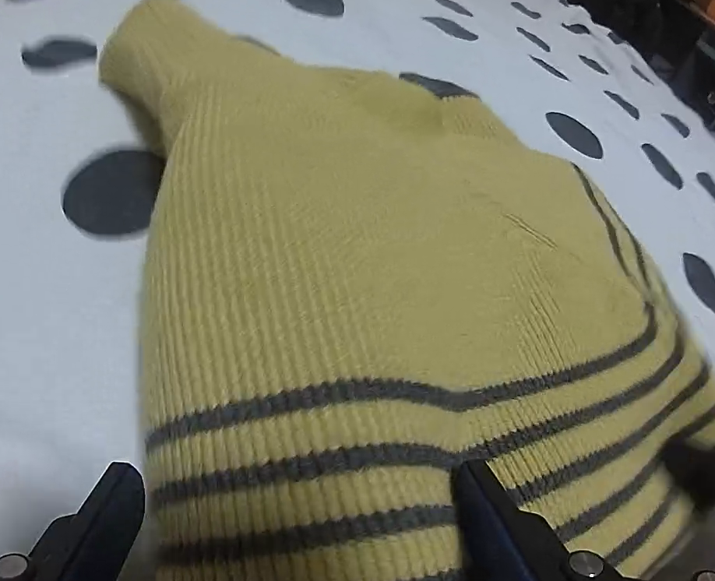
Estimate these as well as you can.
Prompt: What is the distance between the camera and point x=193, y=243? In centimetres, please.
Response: 13.2 centimetres.

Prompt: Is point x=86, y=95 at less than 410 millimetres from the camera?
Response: Yep.

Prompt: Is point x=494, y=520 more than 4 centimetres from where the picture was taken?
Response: Yep.

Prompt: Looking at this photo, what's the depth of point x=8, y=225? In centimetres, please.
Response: 16.7 centimetres.

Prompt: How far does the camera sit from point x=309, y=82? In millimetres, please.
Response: 207 millimetres.

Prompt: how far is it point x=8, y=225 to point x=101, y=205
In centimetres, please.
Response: 4.4 centimetres.

